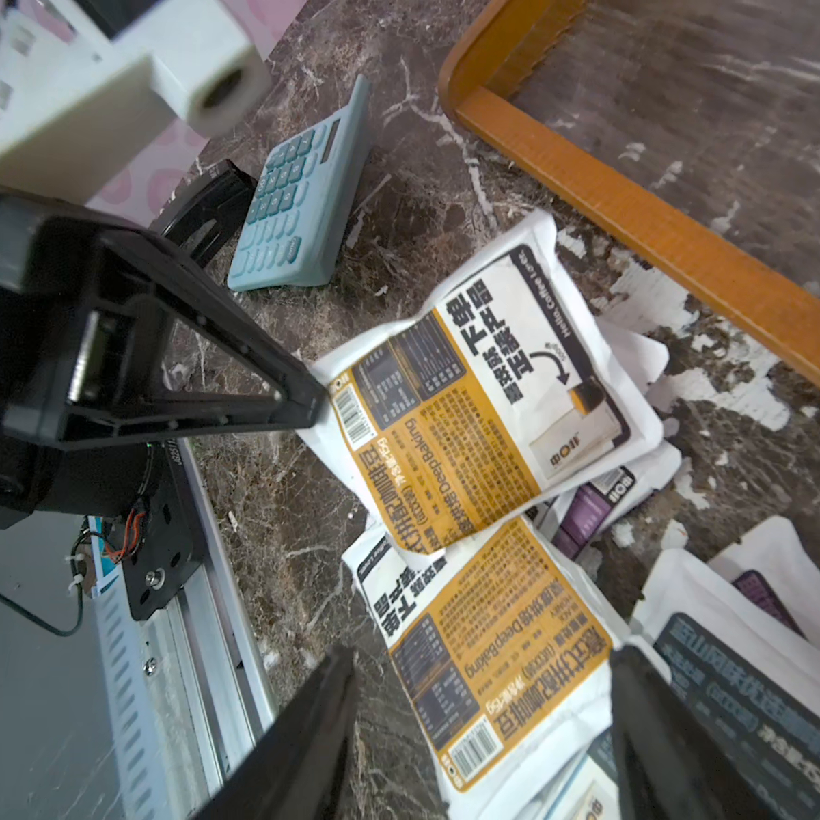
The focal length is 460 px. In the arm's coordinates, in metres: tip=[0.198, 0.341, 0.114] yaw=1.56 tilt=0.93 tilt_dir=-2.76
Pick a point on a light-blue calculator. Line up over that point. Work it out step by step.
Light-blue calculator: at (301, 198)
Where the gripper would land: (577, 648)
Gap right in the image ≈ -0.173 m
Gap up in the image ≈ 0.252 m
Image right, in the arm's axes = (cos(yaw), sin(yaw)) = (cos(1.56), sin(1.56)) = (0.011, 1.000)
Image up, in the arm's axes = (-sin(yaw), cos(yaw)) = (-1.000, 0.011)
Move = gap right × image right + gap up × image up = -0.173 × (0.011, 1.000) + 0.252 × (-1.000, 0.011) = (-0.254, -0.170) m
Target = tip + move = (0.198, 0.341) + (-0.254, -0.170) = (-0.056, 0.171) m
Distance to move = √((-0.254)² + (-0.170)²) = 0.306 m
Lined up before the move (within 0.02 m)? 0.306 ≥ 0.02, so no
